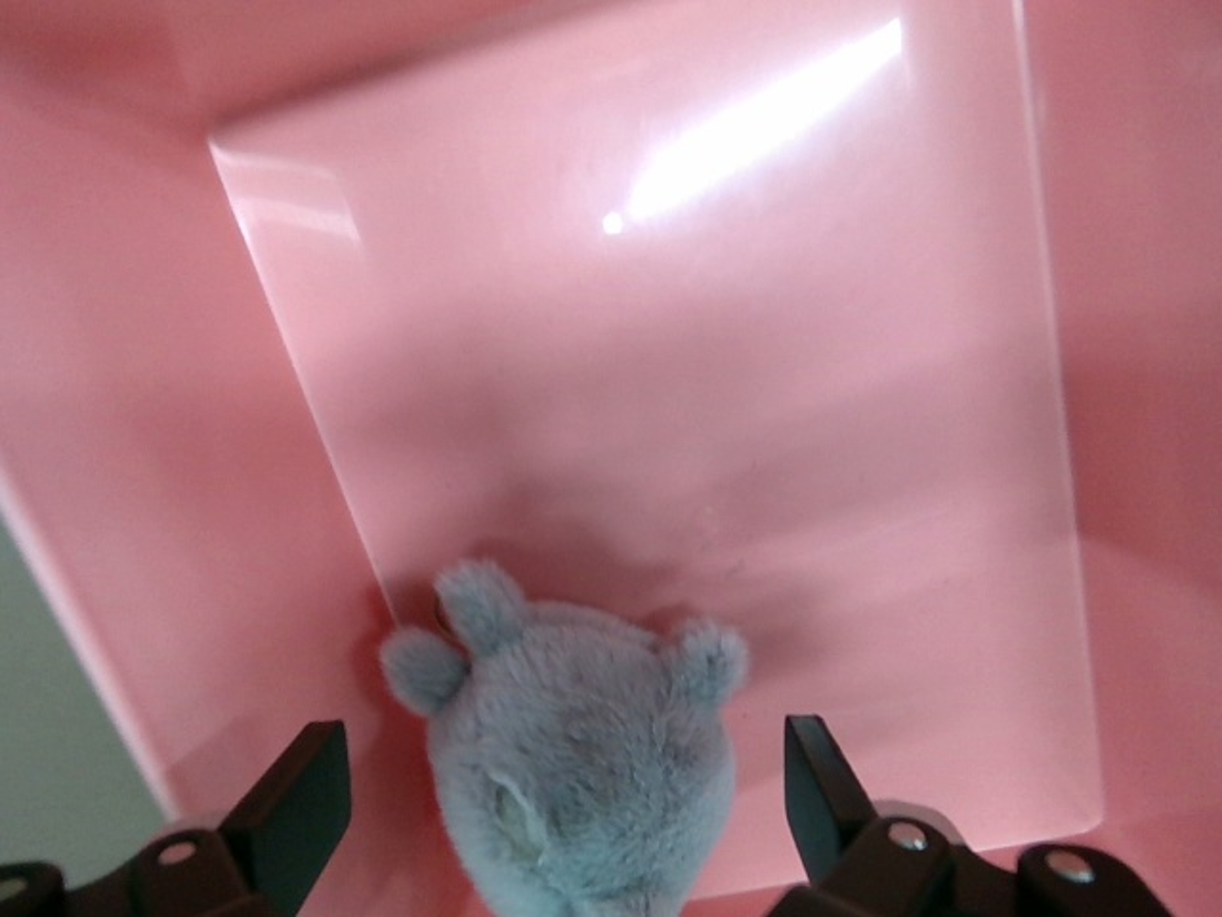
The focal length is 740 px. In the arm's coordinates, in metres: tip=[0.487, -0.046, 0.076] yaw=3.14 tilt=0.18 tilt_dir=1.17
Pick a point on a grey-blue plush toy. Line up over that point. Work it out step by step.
Grey-blue plush toy: at (583, 759)
Going straight down, the gripper lands at: (589, 617)
Error right in the picture ≈ 0.001 m
Error up in the picture ≈ -0.025 m
Picture right, in the arm's axes = (cos(yaw), sin(yaw)) = (cos(3.14), sin(3.14)) = (-1.000, 0.002)
Picture up, in the arm's axes = (-sin(yaw), cos(yaw)) = (-0.002, -1.000)
Move = error right · picture right + error up · picture up = 0.001 · (-1.000, 0.002) + (-0.025) · (-0.002, -1.000) = (-0.001, 0.025) m
New position = tip + move = (0.487, -0.046) + (-0.001, 0.025) = (0.486, -0.021) m
Distance to move = √((-0.001)² + 0.025²) = 0.025 m
Lined up already (within 0.02 m)? 0.025 ≥ 0.02, so no
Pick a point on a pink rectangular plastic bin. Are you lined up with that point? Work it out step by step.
Pink rectangular plastic bin: at (791, 319)
Going straight down, the gripper lands at: (589, 617)
Error right in the picture ≈ 0.058 m
Error up in the picture ≈ 0.082 m
Picture right, in the arm's axes = (cos(yaw), sin(yaw)) = (cos(3.14), sin(3.14)) = (-1.000, 0.002)
Picture up, in the arm's axes = (-sin(yaw), cos(yaw)) = (-0.002, -1.000)
Move = error right · picture right + error up · picture up = 0.058 · (-1.000, 0.002) + 0.082 · (-0.002, -1.000) = (-0.058, -0.082) m
New position = tip + move = (0.487, -0.046) + (-0.058, -0.082) = (0.429, -0.128) m
Distance to move = √((-0.058)² + (-0.082)²) = 0.100 m
Lined up (within 0.02 m)? 0.100 ≥ 0.02, so no
